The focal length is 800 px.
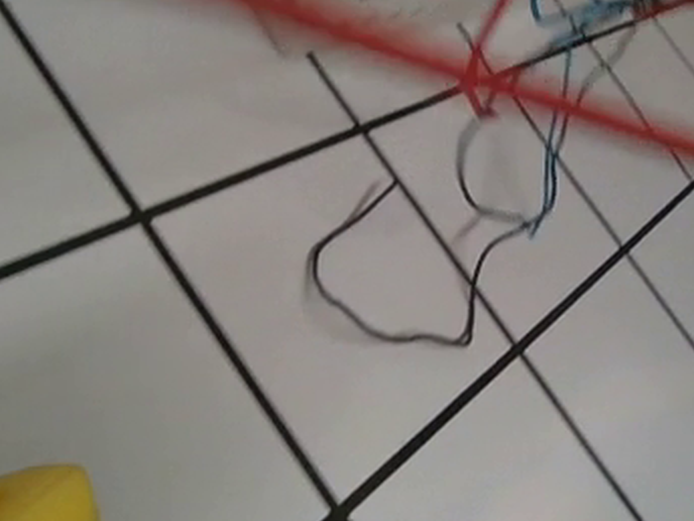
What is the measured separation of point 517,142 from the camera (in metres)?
0.350

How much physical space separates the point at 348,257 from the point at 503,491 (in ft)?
0.297

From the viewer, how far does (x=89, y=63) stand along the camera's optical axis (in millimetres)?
247

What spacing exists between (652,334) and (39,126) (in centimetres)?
25.5

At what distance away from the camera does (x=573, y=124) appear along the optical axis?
15.11 inches

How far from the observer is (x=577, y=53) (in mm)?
420

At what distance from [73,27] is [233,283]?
0.095 meters

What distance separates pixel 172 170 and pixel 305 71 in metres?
0.076

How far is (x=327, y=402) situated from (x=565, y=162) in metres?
0.187

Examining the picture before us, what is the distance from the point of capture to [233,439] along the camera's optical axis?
0.217 meters

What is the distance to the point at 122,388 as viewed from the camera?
0.680 feet

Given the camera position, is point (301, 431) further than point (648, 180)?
No

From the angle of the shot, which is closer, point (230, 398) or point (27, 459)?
point (27, 459)

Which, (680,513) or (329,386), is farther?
(680,513)

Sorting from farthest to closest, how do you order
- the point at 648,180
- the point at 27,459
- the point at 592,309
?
the point at 648,180 > the point at 592,309 > the point at 27,459

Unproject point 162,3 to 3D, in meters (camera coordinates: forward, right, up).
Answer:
(0.274, -0.063, 0.088)

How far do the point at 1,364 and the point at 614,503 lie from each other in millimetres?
204

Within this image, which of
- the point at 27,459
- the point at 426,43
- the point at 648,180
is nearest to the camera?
the point at 27,459

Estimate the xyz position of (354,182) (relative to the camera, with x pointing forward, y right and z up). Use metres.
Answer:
(0.284, 0.003, 0.028)

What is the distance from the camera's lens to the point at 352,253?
0.268 m

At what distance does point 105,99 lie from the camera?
0.800 ft

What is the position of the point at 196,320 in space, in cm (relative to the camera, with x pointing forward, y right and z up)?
(22.7, -4.1, -1.6)

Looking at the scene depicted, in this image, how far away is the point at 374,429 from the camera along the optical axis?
241 mm
